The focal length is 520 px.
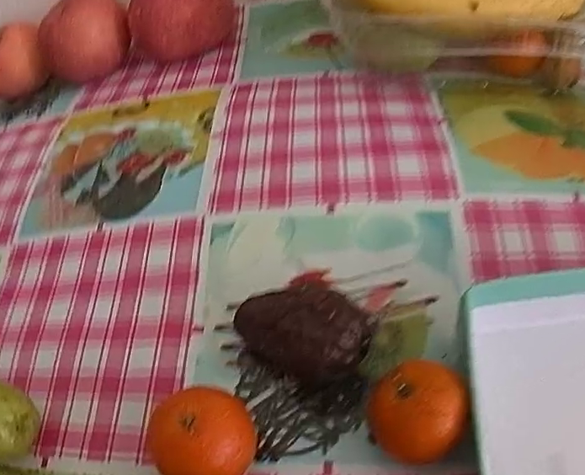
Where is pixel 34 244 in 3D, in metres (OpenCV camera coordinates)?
(-0.144, -0.001, 0.268)

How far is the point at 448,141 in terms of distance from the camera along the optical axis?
260 mm

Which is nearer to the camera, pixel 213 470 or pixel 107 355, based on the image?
pixel 213 470

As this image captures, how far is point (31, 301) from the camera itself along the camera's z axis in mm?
244

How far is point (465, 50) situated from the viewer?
0.861ft

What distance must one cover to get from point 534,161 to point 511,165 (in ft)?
0.05

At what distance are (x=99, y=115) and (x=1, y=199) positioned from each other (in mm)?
88

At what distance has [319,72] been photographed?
0.33 m

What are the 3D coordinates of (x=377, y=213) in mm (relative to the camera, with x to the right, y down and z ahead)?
(39, -12, 238)

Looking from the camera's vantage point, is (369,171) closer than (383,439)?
No

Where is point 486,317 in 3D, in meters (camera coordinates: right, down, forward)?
(0.075, 0.027, 0.188)

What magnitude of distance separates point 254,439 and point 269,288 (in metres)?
0.07

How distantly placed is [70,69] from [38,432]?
0.28 meters

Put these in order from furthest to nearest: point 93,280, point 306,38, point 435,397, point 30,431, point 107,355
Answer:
point 306,38 > point 93,280 > point 107,355 > point 30,431 > point 435,397

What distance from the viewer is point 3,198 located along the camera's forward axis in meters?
0.30

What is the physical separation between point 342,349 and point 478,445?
5.7 cm

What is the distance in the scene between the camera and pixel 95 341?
22.2 centimetres

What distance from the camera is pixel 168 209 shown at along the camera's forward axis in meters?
0.26

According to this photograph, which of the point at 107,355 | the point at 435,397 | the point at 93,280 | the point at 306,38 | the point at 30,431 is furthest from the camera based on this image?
the point at 306,38

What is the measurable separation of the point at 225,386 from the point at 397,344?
72mm

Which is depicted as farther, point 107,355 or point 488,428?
point 107,355

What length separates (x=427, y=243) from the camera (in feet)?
0.74

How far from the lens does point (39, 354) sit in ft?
0.73
